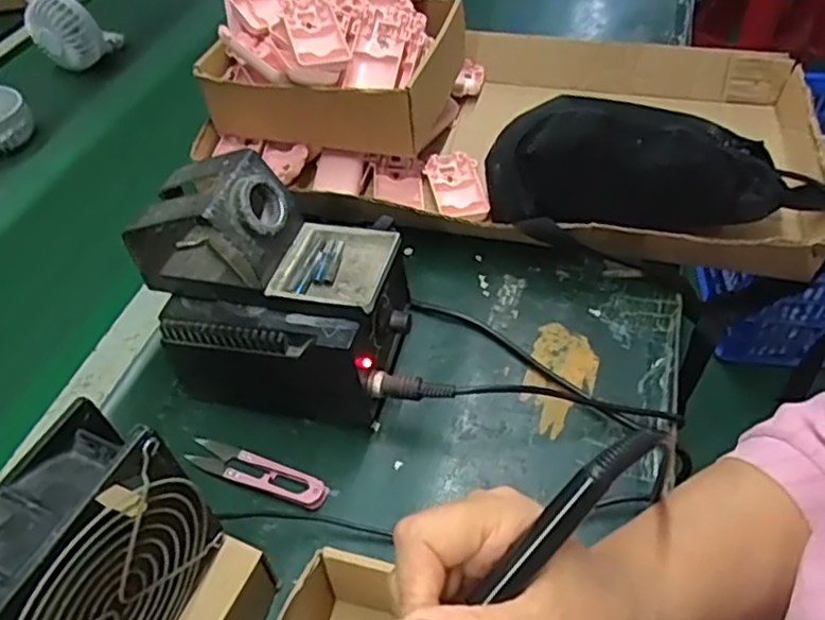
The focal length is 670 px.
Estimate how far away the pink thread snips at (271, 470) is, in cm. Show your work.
Opposite edges: (185, 454), (322, 503)
True size ≈ 9.8 cm
Apparent size = sqrt((322 - 185)^2 + (503 - 454)^2) = 145 px
Depth = focal length * true size / apparent size = 670 * 9.8 / 145 = 45.3 cm
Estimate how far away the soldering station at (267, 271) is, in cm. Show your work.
Opposite edges: (123, 240), (401, 240)
True size ≈ 18.8 cm
Apparent size = 401 - 123 = 278 px
Depth = focal length * true size / apparent size = 670 * 18.8 / 278 = 45.3 cm
